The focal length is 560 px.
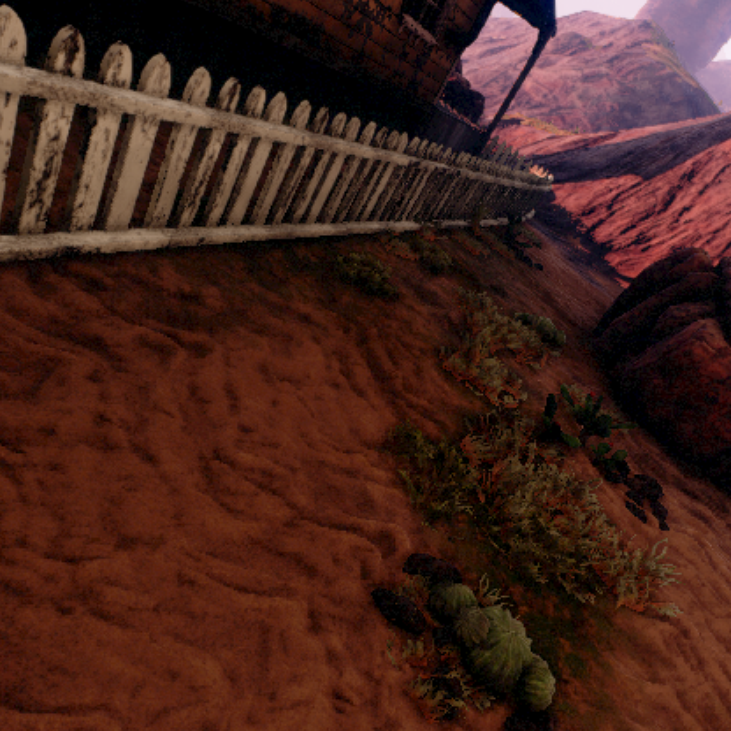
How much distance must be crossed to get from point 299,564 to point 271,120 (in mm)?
2819

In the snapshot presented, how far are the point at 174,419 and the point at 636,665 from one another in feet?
8.19

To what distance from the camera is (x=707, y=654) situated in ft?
9.47

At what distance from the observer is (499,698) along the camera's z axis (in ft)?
6.57

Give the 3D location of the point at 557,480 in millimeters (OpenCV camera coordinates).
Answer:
(1248, 755, 3485)

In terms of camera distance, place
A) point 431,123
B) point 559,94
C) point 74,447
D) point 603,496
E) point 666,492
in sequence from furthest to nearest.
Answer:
1. point 559,94
2. point 431,123
3. point 666,492
4. point 603,496
5. point 74,447

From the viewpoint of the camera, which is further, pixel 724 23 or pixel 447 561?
pixel 724 23

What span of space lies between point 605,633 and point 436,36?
390 inches

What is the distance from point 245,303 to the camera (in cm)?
351

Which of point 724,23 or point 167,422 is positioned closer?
point 167,422

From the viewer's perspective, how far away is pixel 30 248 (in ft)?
8.96

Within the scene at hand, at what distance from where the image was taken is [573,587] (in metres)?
2.78

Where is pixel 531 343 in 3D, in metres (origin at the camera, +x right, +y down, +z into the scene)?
(1.61, -0.18, 5.33)

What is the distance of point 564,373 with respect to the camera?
5680 mm

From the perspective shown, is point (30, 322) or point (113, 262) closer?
point (30, 322)

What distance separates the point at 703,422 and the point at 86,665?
223 inches

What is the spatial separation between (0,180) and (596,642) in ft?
11.1

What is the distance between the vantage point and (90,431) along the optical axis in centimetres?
221

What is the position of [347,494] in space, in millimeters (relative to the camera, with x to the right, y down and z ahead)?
(-80, 622, 2611)

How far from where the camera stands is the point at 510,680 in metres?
1.93

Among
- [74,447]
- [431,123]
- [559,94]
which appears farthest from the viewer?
[559,94]

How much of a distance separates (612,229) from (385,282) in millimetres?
12005

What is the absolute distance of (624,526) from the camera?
12.1 ft
